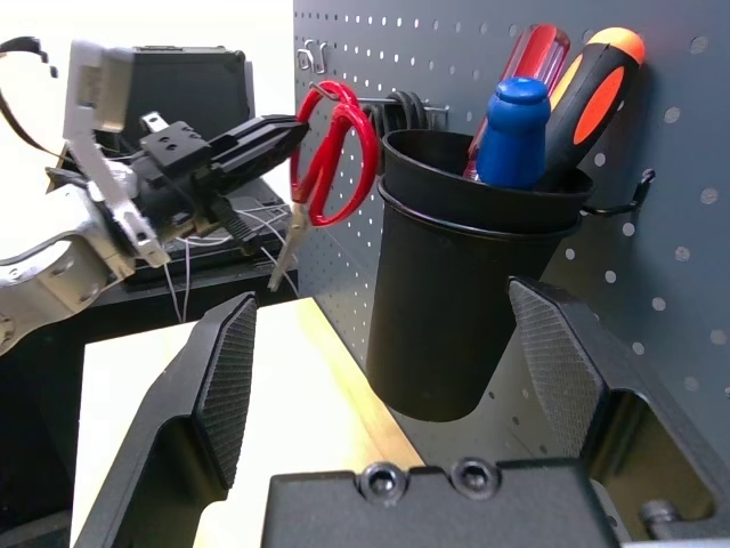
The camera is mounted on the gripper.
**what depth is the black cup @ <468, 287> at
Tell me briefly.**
Its depth is about 24.4 centimeters.

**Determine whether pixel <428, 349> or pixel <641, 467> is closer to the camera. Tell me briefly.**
Pixel <641, 467>, by the look of it.

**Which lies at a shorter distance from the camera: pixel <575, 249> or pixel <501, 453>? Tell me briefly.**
Pixel <575, 249>, it seems.

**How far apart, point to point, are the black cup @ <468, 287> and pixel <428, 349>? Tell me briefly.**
Just about 5.0 centimeters.

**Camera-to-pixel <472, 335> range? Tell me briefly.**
Pixel <472, 335> sits about 26.1 centimeters away.

